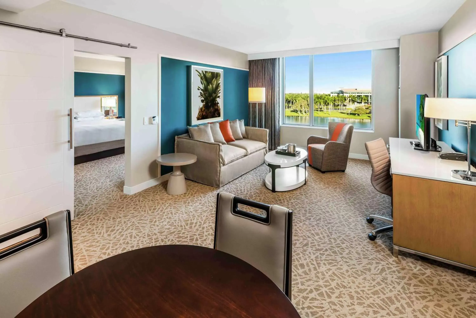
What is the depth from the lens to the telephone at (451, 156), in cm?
281.8
